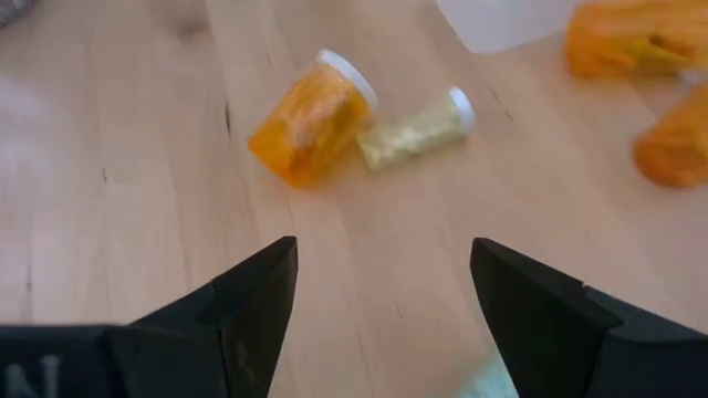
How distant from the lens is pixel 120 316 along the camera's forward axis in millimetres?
204

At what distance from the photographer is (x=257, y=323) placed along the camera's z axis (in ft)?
0.24

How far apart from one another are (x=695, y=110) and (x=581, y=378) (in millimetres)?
192

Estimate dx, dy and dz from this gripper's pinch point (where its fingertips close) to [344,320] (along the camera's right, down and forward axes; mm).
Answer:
(-14, 43, 71)

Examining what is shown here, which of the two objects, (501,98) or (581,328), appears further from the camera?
(501,98)

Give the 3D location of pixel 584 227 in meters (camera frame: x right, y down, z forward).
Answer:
(0.120, 0.015, 0.183)

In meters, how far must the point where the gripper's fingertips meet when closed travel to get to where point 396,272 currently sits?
0.08

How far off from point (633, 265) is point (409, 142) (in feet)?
0.42

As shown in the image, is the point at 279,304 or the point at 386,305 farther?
the point at 386,305

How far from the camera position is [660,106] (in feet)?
0.66

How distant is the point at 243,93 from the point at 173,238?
0.357 ft

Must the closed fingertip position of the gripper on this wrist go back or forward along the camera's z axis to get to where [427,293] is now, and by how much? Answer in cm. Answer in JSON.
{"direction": "forward", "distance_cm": 7.1}

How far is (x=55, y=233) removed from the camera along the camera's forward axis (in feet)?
0.76

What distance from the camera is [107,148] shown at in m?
0.25

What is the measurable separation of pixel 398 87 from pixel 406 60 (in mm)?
23

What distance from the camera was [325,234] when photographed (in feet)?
0.64

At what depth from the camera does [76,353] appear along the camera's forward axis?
0.03m

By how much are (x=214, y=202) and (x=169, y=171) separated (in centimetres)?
4.2

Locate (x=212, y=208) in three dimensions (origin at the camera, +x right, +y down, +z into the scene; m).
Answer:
(-0.086, 0.006, 0.221)

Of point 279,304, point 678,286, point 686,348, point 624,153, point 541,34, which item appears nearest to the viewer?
point 686,348

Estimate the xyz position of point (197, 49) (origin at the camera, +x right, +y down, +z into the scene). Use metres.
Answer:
(-0.119, -0.115, 0.272)

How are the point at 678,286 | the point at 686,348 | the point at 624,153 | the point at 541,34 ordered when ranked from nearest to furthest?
1. the point at 686,348
2. the point at 678,286
3. the point at 624,153
4. the point at 541,34

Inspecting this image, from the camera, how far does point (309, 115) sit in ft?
0.59

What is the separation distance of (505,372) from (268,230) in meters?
0.14

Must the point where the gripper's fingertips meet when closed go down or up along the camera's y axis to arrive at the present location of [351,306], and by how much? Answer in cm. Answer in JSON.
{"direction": "down", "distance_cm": 3.6}

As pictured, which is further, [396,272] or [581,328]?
[396,272]

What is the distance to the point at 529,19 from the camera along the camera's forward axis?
0.748 feet
